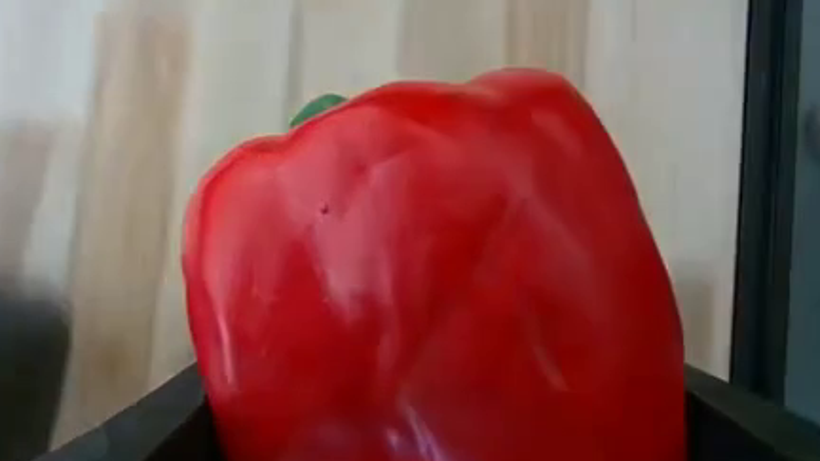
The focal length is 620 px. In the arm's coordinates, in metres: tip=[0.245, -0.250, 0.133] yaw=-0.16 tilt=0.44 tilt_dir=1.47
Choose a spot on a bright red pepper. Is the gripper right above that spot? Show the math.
Bright red pepper: at (439, 338)
Spot straight below the gripper: (441, 375)
Error right in the picture ≈ -0.002 m
Error up in the picture ≈ 0.008 m
Picture right, in the arm's axes = (cos(yaw), sin(yaw)) = (cos(-0.16), sin(-0.16)) = (0.987, -0.159)
Picture up, in the arm's axes = (-sin(yaw), cos(yaw)) = (0.159, 0.987)
Move = error right × picture right + error up × picture up = -0.002 × (0.987, -0.159) + 0.008 × (0.159, 0.987) = (-0.001, 0.008) m
New position = tip + move = (0.245, -0.250) + (-0.001, 0.008) = (0.244, -0.242) m
Distance to move = √((-0.001)² + 0.008²) = 0.008 m
Lined up (within 0.02 m)? 0.008 < 0.02, so yes
